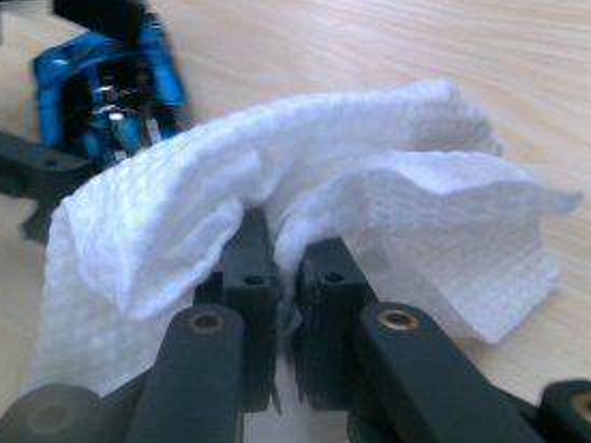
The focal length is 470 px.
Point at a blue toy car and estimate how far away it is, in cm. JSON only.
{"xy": [112, 97], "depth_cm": 17.9}
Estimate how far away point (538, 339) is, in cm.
13.3
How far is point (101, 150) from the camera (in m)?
0.170
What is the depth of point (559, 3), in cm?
20.5
